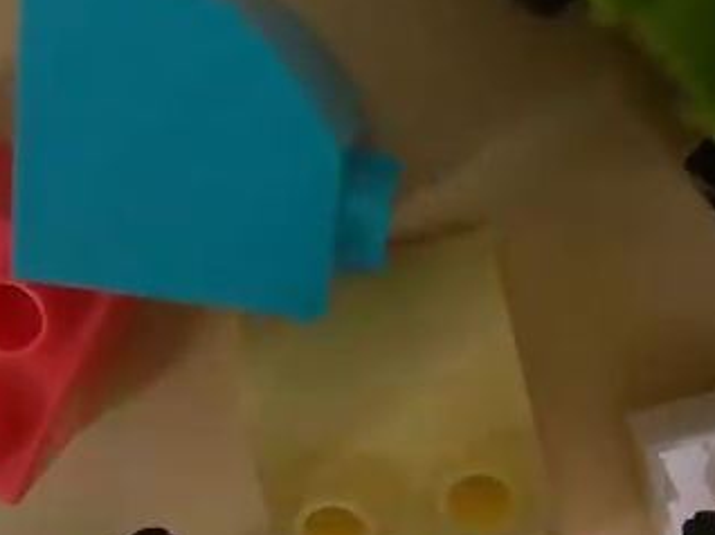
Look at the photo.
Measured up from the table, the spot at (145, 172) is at 3 centimeters.
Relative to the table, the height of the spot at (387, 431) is 2 centimeters.
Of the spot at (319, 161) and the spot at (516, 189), the spot at (516, 189) is lower.
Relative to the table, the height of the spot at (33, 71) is 3 centimeters.
